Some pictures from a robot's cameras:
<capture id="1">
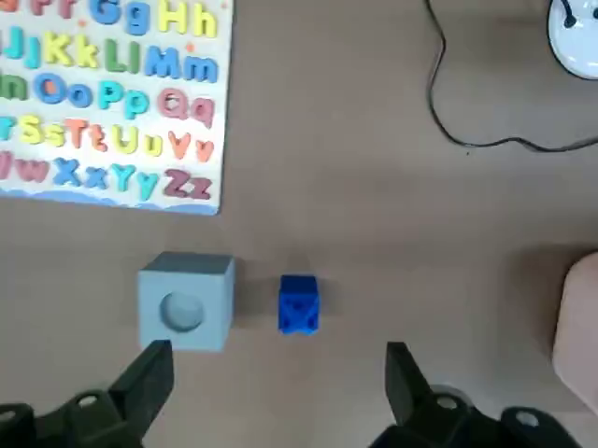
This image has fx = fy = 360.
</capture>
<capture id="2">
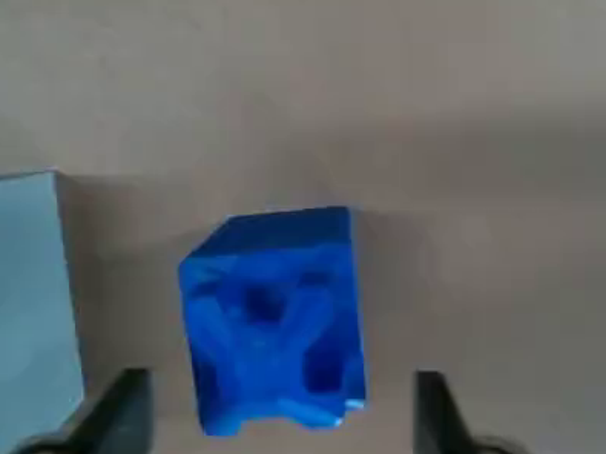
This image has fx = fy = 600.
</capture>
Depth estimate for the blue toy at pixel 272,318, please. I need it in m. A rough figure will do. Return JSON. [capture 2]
{"result_m": 0.15}
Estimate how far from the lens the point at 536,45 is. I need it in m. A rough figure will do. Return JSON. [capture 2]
{"result_m": 0.21}
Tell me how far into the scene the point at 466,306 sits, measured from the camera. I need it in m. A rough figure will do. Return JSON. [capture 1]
{"result_m": 0.49}
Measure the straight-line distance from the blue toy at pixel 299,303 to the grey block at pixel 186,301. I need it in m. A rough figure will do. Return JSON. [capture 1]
{"result_m": 0.12}
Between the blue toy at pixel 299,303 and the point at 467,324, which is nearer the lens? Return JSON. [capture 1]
{"result": "blue toy at pixel 299,303"}
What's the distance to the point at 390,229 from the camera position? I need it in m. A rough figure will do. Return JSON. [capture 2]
{"result_m": 0.22}
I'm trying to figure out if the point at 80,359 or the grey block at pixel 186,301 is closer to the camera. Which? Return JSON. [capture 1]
{"result": "grey block at pixel 186,301"}
